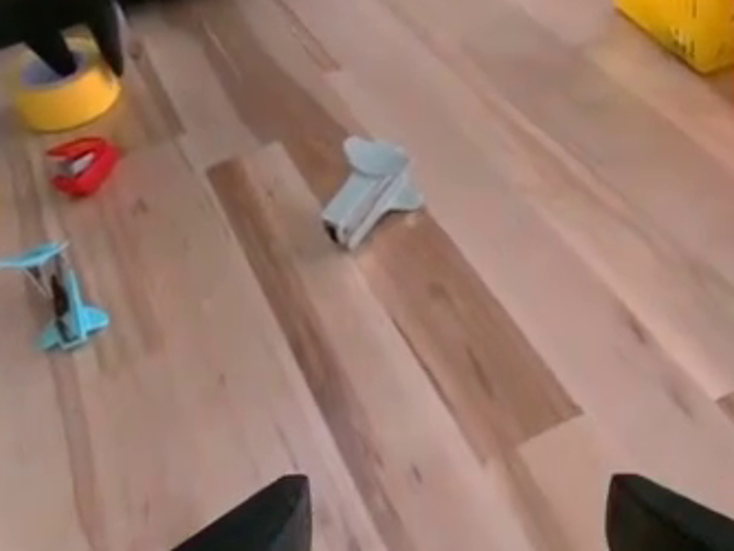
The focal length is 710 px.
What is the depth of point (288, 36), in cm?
45.8
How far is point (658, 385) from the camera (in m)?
0.270
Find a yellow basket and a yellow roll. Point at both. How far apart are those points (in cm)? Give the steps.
Yellow basket: pixel (693, 38), depth ≈ 36.8 cm
Yellow roll: pixel (60, 104), depth ≈ 41.7 cm
Difference across the image ≈ 35.5 cm
Depth difference = 41.7 - 36.8 = 4.9 cm
Straight-line distance = sqrt(difference across the image^2 + depth difference^2) = sqrt(35.5^2 + 4.9^2) = 35.8 cm
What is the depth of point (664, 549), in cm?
8.7
